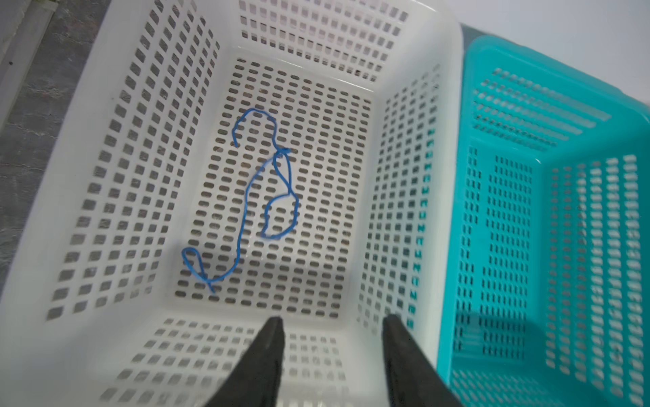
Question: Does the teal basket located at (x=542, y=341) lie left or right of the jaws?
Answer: right

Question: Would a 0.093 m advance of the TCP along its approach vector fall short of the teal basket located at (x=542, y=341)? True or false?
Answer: true

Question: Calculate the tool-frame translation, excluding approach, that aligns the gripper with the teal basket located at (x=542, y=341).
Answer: 0.281 m right and 0.199 m down

